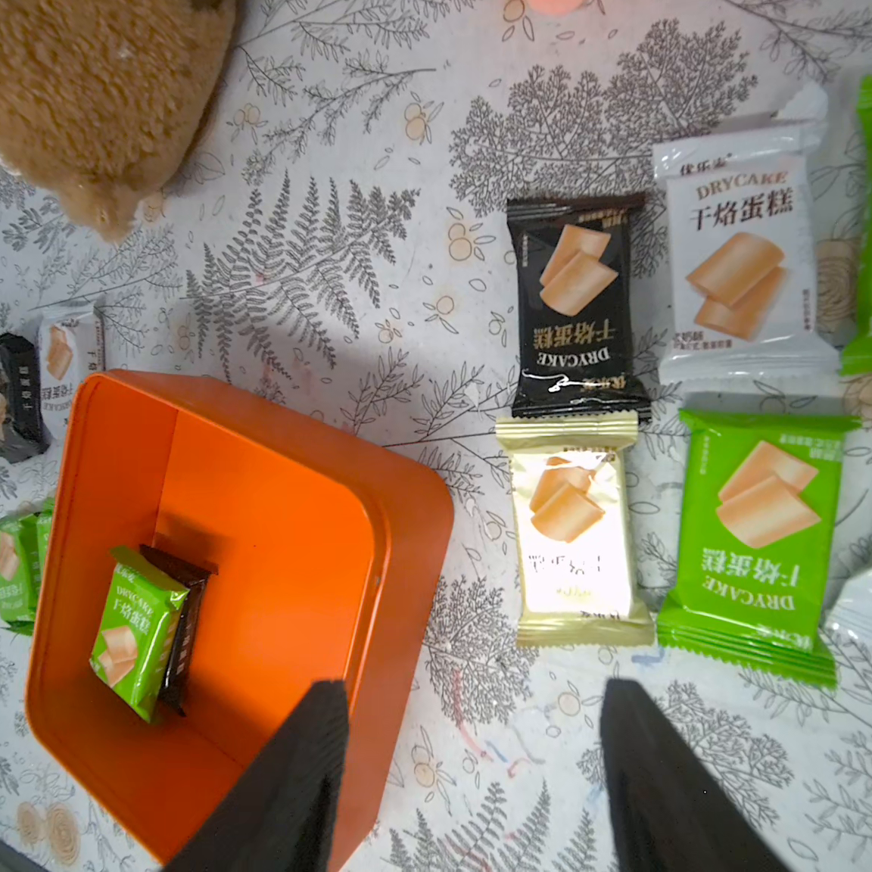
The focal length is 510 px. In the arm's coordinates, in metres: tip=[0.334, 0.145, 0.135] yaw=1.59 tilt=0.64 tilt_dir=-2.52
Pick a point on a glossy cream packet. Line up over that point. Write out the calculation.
Glossy cream packet: pixel (583, 605)
Going straight down, the gripper lands at: (586, 578)
Gap right in the image ~ -0.002 m
Gap up in the image ~ -0.011 m
Image right, in the arm's axes = (cos(yaw), sin(yaw)) = (cos(1.59), sin(1.59)) = (-0.019, 1.000)
Image up, in the arm's axes = (-sin(yaw), cos(yaw)) = (-1.000, -0.019)
Move = gap right * image right + gap up * image up = -0.002 * (-0.019, 1.000) + (-0.011) * (-1.000, -0.019) = (0.011, -0.002) m
New position = tip + move = (0.334, 0.145) + (0.011, -0.002) = (0.345, 0.143) m
Distance to move = sqrt(0.011**2 + (-0.002)**2) = 0.011 m
Already lined up (within 0.02 m)? 0.011 < 0.02, so yes
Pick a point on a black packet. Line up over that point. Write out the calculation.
Black packet: pixel (579, 378)
Going straight down, the gripper lands at: (586, 578)
Gap right in the image ~ -0.002 m
Gap up in the image ~ 0.069 m
Image right, in the arm's axes = (cos(yaw), sin(yaw)) = (cos(1.59), sin(1.59)) = (-0.019, 1.000)
Image up, in the arm's axes = (-sin(yaw), cos(yaw)) = (-1.000, -0.019)
Move = gap right * image right + gap up * image up = -0.002 * (-0.019, 1.000) + 0.069 * (-1.000, -0.019) = (-0.069, -0.003) m
New position = tip + move = (0.334, 0.145) + (-0.069, -0.003) = (0.265, 0.142) m
Distance to move = sqrt((-0.069)**2 + (-0.003)**2) = 0.069 m
Already lined up (within 0.02 m)? 0.069 >= 0.02, so no
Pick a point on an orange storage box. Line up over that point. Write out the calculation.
Orange storage box: pixel (200, 472)
Going straight down, the gripper lands at: (586, 578)
Gap right in the image ~ -0.220 m
Gap up in the image ~ 0.030 m
Image right, in the arm's axes = (cos(yaw), sin(yaw)) = (cos(1.59), sin(1.59)) = (-0.019, 1.000)
Image up, in the arm's axes = (-sin(yaw), cos(yaw)) = (-1.000, -0.019)
Move = gap right * image right + gap up * image up = -0.220 * (-0.019, 1.000) + 0.030 * (-1.000, -0.019) = (-0.026, -0.221) m
New position = tip + move = (0.334, 0.145) + (-0.026, -0.221) = (0.308, -0.076) m
Distance to move = sqrt((-0.026)**2 + (-0.221)**2) = 0.223 m
Already lined up (within 0.02 m)? 0.223 >= 0.02, so no
